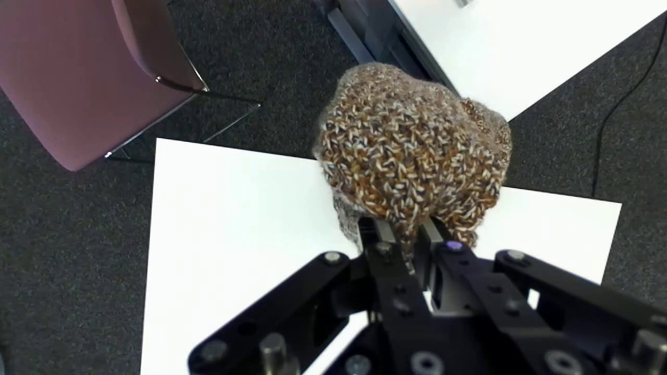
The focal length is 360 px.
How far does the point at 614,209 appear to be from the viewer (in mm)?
557

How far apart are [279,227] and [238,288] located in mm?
130

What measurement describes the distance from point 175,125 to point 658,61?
169.0 cm

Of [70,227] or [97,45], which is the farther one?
[70,227]

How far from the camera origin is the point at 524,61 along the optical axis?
51.9 centimetres

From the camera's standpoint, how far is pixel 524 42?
51.5 centimetres

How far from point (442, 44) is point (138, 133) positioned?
0.746 m

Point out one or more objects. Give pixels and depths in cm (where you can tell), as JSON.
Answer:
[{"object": "blanket", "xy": [409, 146]}, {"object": "mauve chair", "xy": [78, 68], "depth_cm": 86.1}, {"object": "pale table", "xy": [218, 224], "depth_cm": 59.4}]

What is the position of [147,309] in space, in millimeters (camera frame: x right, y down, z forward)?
(-317, 216, 628)

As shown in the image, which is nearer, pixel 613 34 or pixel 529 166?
pixel 613 34

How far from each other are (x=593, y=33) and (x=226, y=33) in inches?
43.50

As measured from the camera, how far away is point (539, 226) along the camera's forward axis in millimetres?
567

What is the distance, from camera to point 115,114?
2.873 ft

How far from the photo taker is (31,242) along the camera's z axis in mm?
1412

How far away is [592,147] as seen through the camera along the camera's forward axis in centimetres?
126.1

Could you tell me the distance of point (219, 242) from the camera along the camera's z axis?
0.598 meters

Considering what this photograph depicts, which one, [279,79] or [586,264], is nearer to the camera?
[586,264]

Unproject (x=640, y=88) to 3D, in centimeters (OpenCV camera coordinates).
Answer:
(106.8, -33.8, 122.0)
